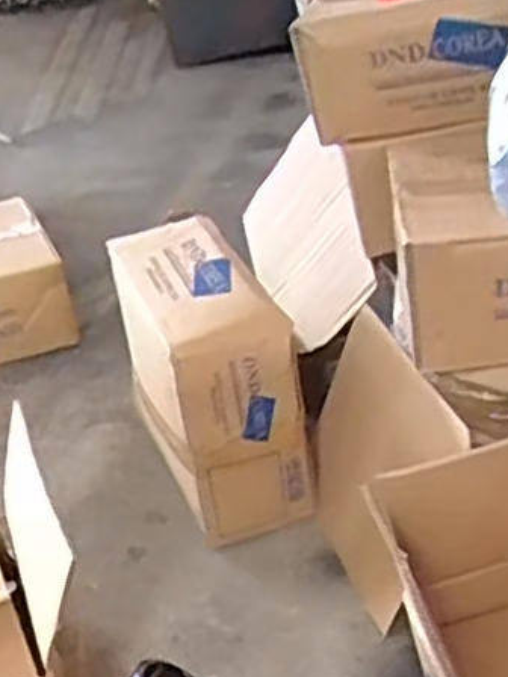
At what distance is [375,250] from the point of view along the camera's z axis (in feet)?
4.234

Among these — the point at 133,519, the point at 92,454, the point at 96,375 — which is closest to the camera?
the point at 133,519

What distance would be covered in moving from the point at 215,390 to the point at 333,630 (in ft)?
0.966

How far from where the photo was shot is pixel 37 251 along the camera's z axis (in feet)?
5.407

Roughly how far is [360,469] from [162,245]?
0.371 m

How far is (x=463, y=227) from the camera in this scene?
96.7cm

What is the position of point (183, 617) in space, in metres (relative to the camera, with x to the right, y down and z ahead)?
(-0.081, 0.312, 1.077)

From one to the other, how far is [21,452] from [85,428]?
1.644 ft

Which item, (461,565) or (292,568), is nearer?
(461,565)

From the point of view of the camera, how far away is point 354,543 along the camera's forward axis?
1.140 m

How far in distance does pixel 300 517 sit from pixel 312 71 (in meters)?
0.534

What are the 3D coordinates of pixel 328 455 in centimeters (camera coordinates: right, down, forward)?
(9.1, 14.3, 119.5)

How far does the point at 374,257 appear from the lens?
1.309m

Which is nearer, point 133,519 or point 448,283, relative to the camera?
point 448,283

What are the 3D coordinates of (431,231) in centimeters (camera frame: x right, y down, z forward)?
(17.2, -10.1, 96.0)

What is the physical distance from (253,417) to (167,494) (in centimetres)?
23.0

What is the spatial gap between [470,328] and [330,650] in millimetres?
376

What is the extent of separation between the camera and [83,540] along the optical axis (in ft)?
4.023

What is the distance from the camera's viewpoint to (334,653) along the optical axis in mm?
1014

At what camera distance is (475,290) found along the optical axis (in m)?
0.935

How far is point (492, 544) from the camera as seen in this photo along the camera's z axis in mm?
878

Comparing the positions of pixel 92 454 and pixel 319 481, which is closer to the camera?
pixel 319 481

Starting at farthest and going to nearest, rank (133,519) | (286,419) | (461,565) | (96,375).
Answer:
(96,375) → (133,519) → (286,419) → (461,565)
